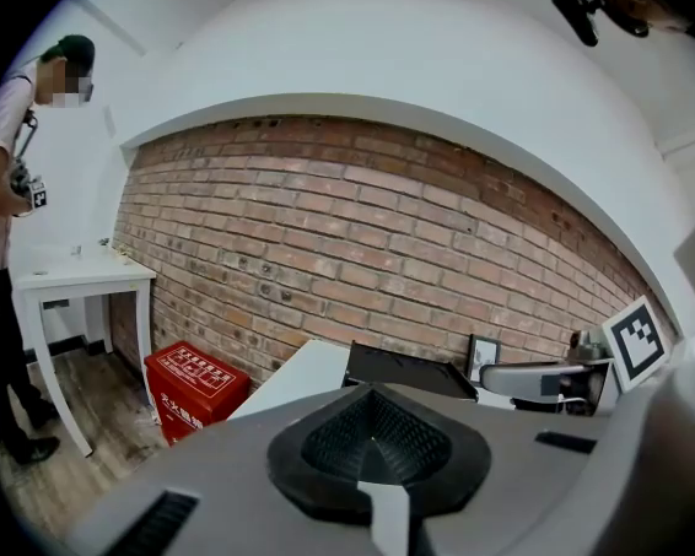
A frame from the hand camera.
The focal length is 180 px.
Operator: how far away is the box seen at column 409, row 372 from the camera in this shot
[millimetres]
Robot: About 313 mm from the camera.
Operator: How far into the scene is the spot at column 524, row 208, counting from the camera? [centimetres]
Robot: 43.3 cm from the camera.
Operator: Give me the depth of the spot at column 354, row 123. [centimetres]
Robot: Roughly 51.3 cm from the viewpoint.
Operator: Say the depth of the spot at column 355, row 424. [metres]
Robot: Looks like 0.081 m.
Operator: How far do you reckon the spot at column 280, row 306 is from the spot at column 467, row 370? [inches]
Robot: 23.1 in
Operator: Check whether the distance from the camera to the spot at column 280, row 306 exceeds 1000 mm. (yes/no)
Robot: No.
